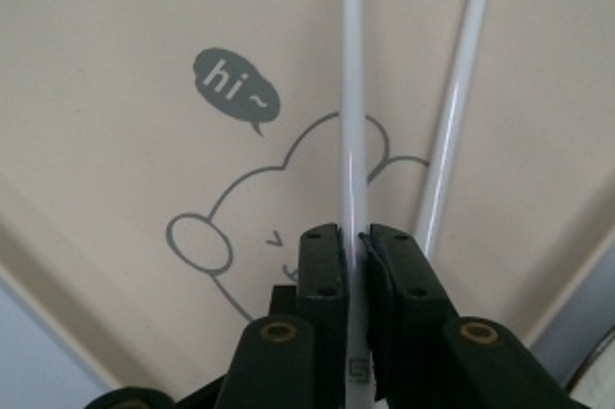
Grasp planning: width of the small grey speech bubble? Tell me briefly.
Approximately 1.8 cm.

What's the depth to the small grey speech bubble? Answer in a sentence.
It's roughly 14.1 cm from the lens.

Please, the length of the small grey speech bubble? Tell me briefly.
Roughly 3.2 cm.

